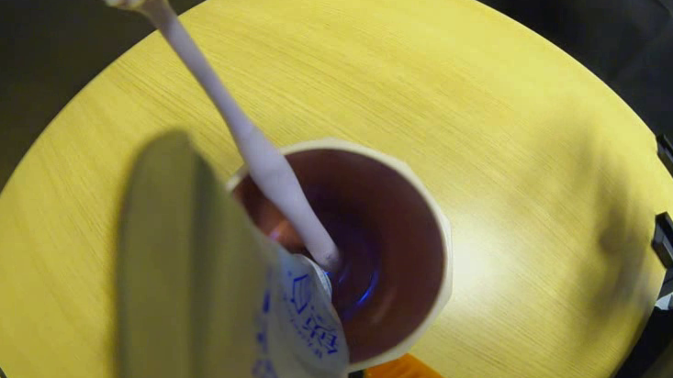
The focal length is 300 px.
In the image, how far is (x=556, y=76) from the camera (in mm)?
282

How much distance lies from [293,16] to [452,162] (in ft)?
0.834

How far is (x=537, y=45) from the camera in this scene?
303 millimetres

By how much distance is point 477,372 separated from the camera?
165 millimetres

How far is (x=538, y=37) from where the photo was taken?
311 millimetres

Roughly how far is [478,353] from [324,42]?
35.0cm

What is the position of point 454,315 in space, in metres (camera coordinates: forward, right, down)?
(0.186, 0.088, 0.104)

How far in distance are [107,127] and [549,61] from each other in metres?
0.549

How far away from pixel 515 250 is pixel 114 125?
1.283ft

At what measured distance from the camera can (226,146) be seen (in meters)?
0.225

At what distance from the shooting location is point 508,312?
0.609ft

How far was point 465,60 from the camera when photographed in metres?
0.272

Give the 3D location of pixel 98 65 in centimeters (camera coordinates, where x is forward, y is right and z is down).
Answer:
(23.0, -27.4, -17.0)

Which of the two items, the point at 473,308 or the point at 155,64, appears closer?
the point at 473,308

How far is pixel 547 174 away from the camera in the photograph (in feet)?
0.750

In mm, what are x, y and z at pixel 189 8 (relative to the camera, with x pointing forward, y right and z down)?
(285, -190, -276)

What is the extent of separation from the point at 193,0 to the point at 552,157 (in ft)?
1.527

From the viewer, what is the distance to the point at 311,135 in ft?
0.756

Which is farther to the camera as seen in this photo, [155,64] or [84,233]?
[155,64]

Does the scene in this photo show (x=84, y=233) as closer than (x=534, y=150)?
Yes

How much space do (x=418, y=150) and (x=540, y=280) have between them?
166mm
